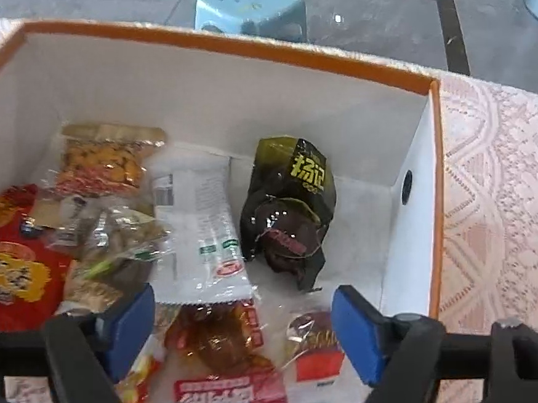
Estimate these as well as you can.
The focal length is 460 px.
Does the dark green packet at column 287, row 212 have a width above 8 centimetres?
No
So to get the light blue stool at column 246, row 1 to the dark green packet at column 287, row 212, are we moving it closer to the camera or farther from the camera?
Closer
Should the dark green packet at column 287, row 212 go down or up in the frame in order to reach the light blue stool at column 246, row 1?
Up
